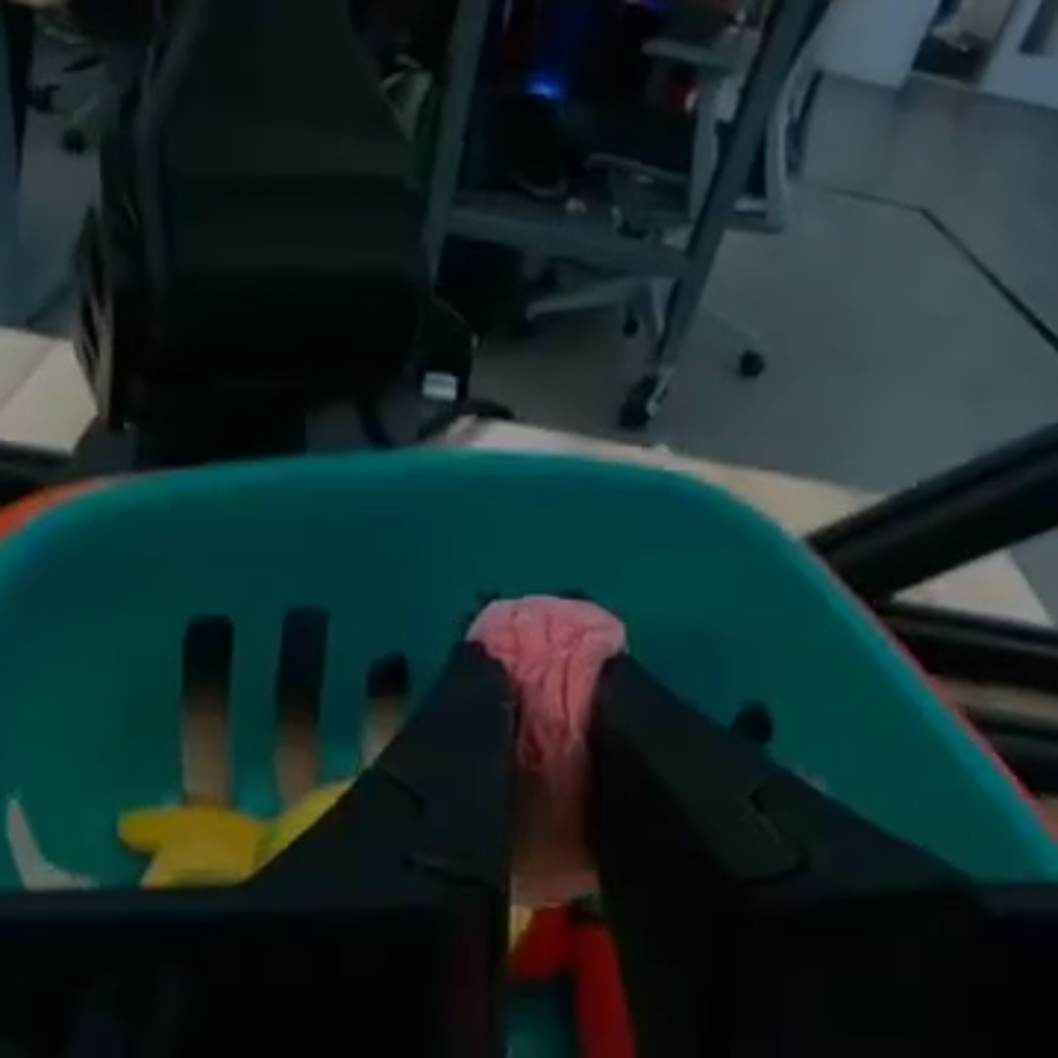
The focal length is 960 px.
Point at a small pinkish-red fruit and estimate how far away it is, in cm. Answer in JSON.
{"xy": [542, 650], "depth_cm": 10.3}
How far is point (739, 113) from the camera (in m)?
1.986
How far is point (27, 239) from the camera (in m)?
2.430
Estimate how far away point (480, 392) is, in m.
2.278
